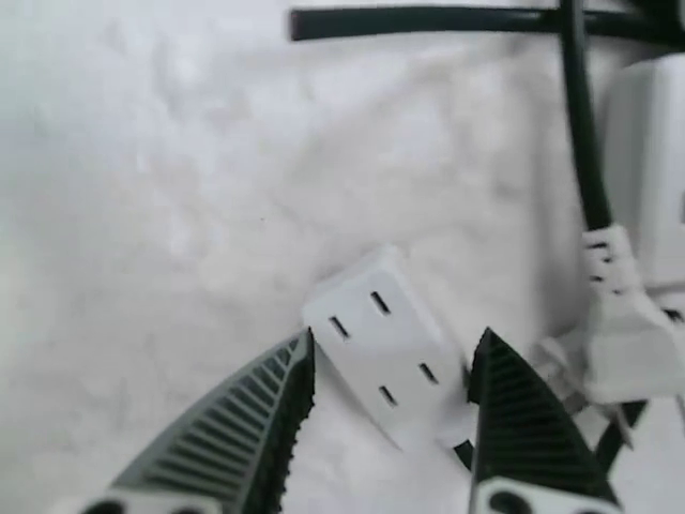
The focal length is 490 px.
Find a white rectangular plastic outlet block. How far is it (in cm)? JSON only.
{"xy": [379, 334], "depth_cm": 12.6}
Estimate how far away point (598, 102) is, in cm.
10.8
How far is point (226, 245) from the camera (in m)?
0.126
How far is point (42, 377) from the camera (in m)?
0.144
